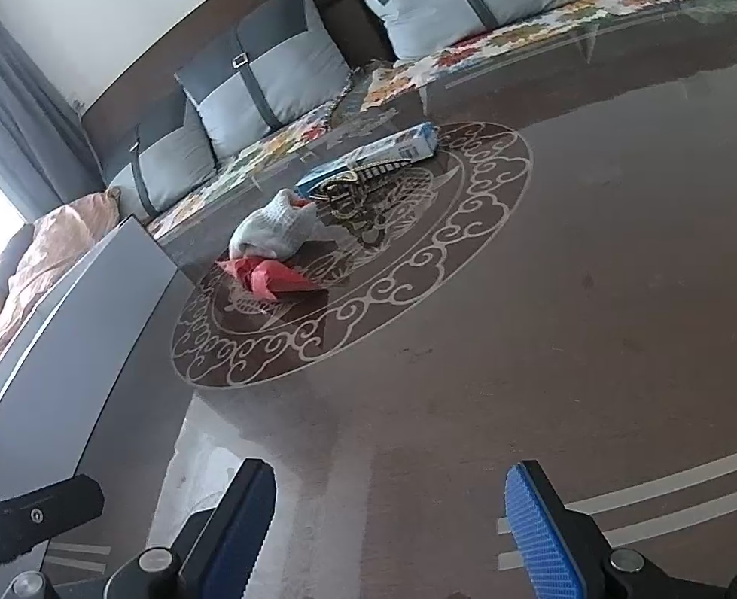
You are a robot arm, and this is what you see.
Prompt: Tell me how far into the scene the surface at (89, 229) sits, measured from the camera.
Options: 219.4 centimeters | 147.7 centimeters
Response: 147.7 centimeters

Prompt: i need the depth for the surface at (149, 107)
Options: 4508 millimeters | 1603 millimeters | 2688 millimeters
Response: 1603 millimeters

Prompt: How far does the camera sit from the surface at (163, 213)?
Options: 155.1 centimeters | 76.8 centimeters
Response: 155.1 centimeters

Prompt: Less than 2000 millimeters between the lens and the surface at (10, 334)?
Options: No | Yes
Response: Yes

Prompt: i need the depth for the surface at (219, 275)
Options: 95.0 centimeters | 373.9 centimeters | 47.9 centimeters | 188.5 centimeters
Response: 47.9 centimeters

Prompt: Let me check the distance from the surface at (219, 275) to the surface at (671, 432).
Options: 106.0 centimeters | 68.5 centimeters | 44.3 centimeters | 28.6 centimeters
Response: 44.3 centimeters

